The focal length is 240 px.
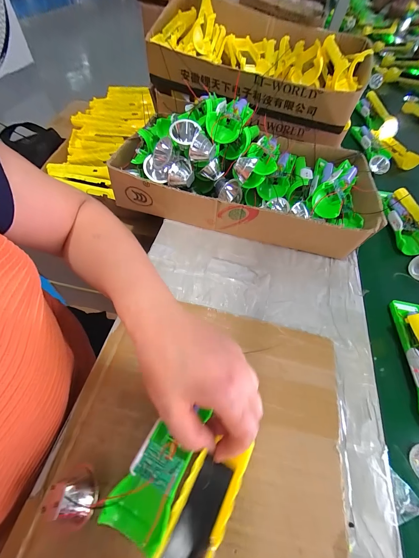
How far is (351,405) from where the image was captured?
0.281 metres

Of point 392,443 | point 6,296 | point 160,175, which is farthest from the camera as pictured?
point 160,175

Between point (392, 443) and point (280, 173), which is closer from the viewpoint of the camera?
point (392, 443)

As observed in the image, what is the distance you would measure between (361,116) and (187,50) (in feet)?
1.826

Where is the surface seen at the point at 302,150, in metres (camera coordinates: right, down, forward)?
(0.180, -0.250, 0.470)

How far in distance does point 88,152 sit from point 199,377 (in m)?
0.572

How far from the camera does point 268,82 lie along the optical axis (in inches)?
16.51

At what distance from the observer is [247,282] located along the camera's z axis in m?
0.364

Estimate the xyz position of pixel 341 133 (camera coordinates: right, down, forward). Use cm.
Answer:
(25.9, -28.8, 47.6)

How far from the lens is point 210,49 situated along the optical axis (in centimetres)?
45.9

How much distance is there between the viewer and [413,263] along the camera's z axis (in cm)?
41.0

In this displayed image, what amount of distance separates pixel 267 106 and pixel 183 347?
49.5 centimetres

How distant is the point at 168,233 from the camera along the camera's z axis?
0.409m

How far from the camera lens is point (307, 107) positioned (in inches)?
17.33

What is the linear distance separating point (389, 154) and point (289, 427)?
0.660 m

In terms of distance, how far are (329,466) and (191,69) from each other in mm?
625

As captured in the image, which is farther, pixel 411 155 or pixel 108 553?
pixel 411 155

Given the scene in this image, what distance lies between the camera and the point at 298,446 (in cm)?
25.1

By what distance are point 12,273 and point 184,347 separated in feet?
0.500

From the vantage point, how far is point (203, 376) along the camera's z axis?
6.88 inches

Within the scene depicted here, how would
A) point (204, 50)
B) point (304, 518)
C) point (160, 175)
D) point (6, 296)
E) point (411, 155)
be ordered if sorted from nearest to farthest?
1. point (6, 296)
2. point (304, 518)
3. point (160, 175)
4. point (204, 50)
5. point (411, 155)

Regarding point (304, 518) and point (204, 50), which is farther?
point (204, 50)

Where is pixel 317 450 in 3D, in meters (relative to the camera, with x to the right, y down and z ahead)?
(0.112, 0.178, 0.251)
